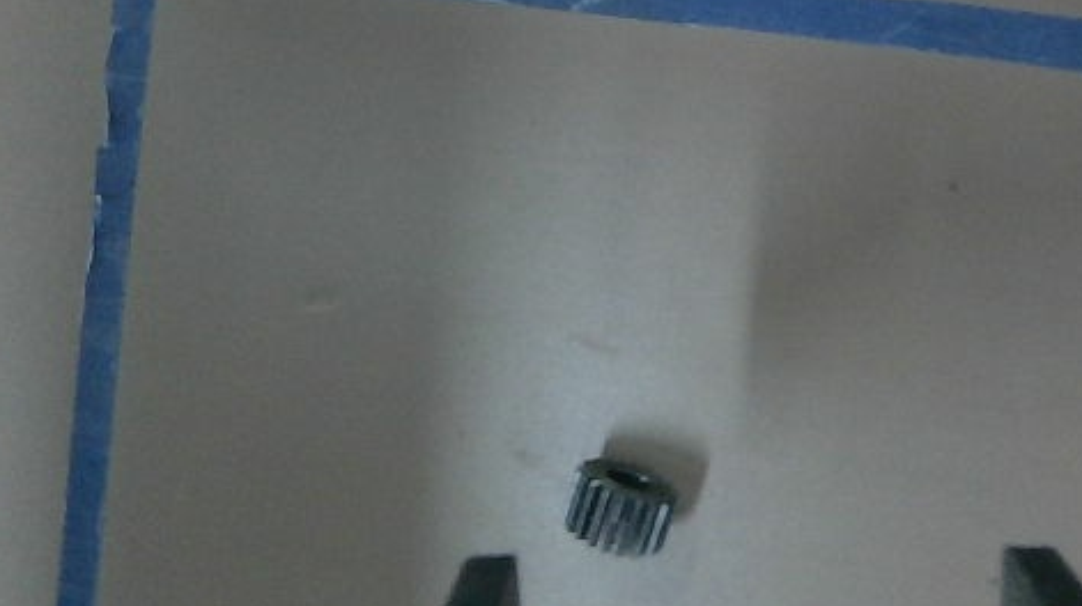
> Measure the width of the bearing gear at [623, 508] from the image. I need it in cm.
2.1cm
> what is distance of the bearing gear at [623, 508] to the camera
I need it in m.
0.222m
